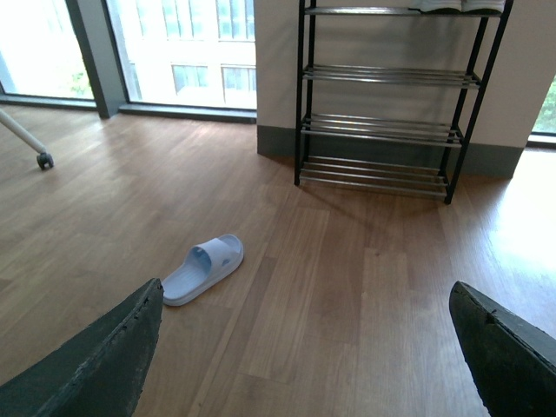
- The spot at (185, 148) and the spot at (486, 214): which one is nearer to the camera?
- the spot at (486, 214)
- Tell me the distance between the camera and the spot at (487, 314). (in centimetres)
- about 8.2 centimeters
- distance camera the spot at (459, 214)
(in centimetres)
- about 105.5 centimeters
